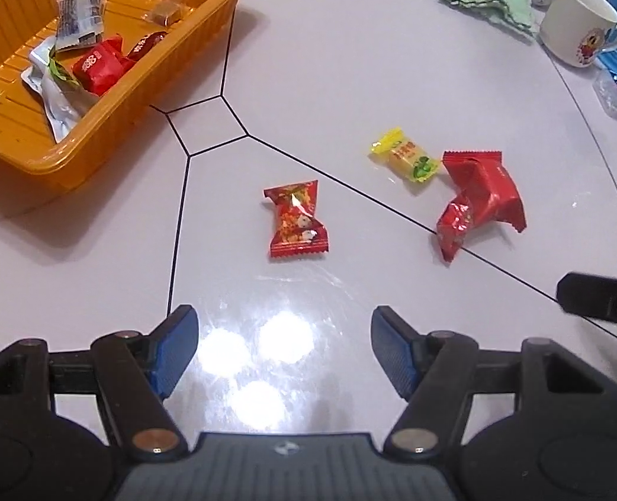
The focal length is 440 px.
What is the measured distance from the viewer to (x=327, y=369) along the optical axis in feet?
0.76

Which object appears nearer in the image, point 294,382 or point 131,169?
point 294,382

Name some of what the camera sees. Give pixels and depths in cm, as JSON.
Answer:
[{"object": "yellow candy", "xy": [404, 156], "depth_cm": 29.2}, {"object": "white mug", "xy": [578, 21], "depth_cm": 37.3}, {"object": "silver wrapper", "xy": [57, 102], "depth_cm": 25.5}, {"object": "small red candy", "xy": [297, 218], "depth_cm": 24.9}, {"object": "larger red snack packet", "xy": [479, 202], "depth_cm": 26.8}, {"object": "pale table", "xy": [355, 27], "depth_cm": 38.1}]

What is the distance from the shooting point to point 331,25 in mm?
376

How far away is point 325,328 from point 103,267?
0.431 feet

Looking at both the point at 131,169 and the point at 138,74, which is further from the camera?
the point at 131,169

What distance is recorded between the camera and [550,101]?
1.263ft

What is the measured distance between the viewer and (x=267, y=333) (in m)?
0.24

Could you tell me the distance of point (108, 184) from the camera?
260mm

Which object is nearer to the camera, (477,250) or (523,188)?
(477,250)

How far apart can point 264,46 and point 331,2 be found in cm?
11.1

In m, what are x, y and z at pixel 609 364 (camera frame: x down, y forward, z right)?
(0.088, 0.259, 0.218)

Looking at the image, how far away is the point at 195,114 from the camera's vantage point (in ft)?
0.98

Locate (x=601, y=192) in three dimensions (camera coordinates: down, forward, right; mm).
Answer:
(-46, 337, 269)

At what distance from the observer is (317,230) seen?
254mm

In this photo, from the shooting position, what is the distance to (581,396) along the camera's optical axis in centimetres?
6.7

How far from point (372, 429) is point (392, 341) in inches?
4.86

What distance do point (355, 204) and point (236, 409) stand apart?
0.484ft
